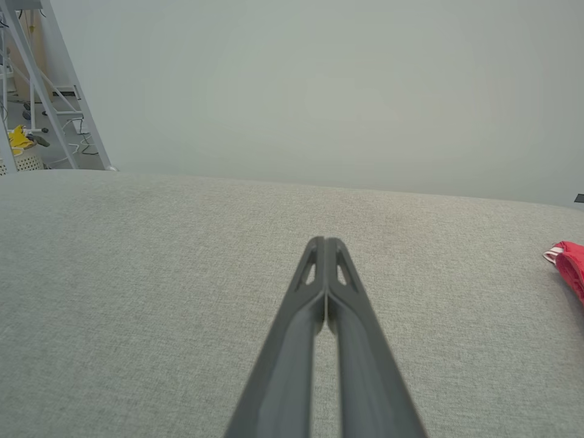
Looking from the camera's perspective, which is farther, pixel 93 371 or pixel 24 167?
pixel 24 167

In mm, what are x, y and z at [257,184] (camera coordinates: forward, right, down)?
(492, -57, -55)

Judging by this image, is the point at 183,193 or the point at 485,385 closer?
the point at 485,385

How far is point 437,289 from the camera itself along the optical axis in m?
0.272

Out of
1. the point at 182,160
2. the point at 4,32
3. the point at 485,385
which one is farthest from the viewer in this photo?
the point at 4,32

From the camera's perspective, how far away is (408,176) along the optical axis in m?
0.644

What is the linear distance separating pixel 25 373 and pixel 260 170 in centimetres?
57.7

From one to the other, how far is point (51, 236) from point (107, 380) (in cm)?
23.1

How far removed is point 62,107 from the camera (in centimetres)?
257.0

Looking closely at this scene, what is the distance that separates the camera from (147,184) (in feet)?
1.612

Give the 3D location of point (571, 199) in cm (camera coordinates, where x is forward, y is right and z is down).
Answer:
(57.4, 58.6, -4.2)

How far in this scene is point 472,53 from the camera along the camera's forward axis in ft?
1.604

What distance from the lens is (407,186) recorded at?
2.157 feet

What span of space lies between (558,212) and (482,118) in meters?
0.232

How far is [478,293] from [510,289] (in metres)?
0.034

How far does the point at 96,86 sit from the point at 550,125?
99.1cm

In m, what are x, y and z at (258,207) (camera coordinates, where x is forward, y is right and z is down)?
(0.410, -0.046, -0.016)

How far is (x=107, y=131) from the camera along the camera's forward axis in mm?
814

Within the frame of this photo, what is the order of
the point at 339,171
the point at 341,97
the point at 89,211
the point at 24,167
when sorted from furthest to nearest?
the point at 24,167, the point at 339,171, the point at 341,97, the point at 89,211

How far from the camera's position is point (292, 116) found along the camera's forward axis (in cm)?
64.3

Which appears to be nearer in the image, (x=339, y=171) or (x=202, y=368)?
(x=202, y=368)

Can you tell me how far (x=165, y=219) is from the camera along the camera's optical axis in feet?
1.271

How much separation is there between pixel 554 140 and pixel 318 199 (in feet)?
1.598
